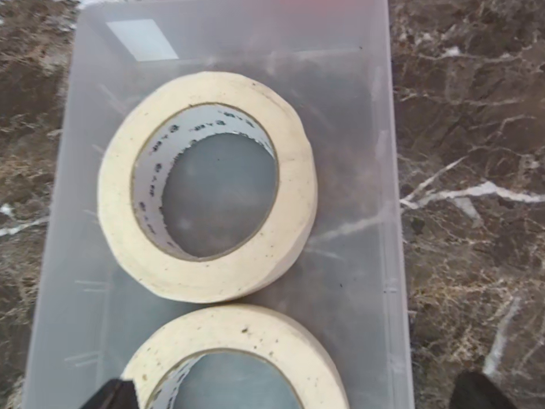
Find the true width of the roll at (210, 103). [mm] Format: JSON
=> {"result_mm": 116}
